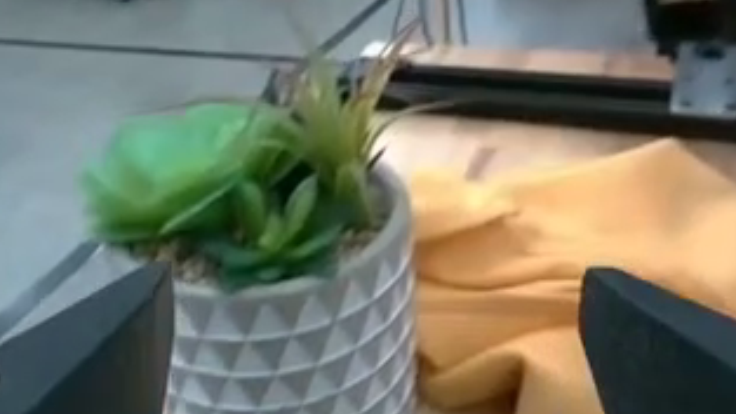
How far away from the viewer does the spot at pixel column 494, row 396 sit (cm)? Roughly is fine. 38 centimeters
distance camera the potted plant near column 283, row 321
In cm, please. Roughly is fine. 28 centimeters
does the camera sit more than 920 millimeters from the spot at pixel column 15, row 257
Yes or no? Yes
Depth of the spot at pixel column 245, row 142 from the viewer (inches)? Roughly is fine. 12 inches
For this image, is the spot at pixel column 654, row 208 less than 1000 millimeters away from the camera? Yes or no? Yes
